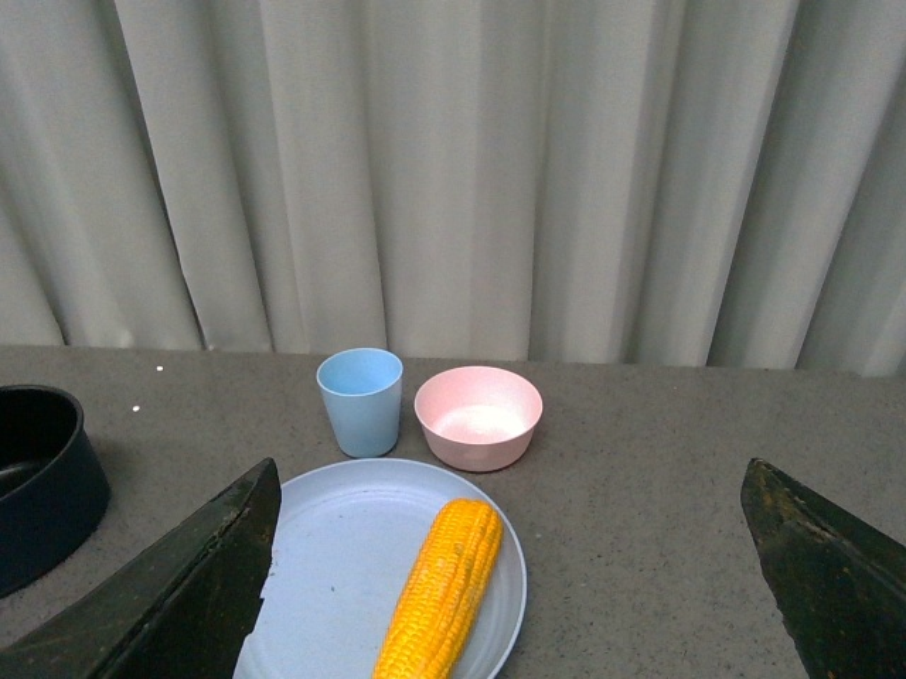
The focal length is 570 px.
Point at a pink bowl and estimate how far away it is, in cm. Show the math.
Position in the image: (479, 415)
Endpoints: (418, 419), (540, 419)
Size in pixels = 540 − 418 = 122 px
Physical size ≈ 11.5 cm
Depth = focal length × physical size ÷ size in pixels = 570 × 11.5 ÷ 122 = 53.7 cm
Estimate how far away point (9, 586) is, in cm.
40.9
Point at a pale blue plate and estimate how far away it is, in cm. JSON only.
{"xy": [326, 566], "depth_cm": 42.3}
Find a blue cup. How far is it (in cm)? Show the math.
Position in the image: (358, 401)
Endpoints: (323, 403), (401, 403)
Size in pixels = 401 − 323 = 78 px
Physical size ≈ 6.9 cm
Depth = focal length × physical size ÷ size in pixels = 570 × 6.9 ÷ 78 = 50.4 cm
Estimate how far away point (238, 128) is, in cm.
57.9
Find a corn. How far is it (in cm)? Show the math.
Position in the image: (442, 587)
Endpoints: (406, 581), (477, 609)
Size in pixels = √((477 − 406)² + (609 − 581)²) = 76 px
Physical size ≈ 4.9 cm
Depth = focal length × physical size ÷ size in pixels = 570 × 4.9 ÷ 76 = 36.8 cm
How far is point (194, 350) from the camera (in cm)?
70.3
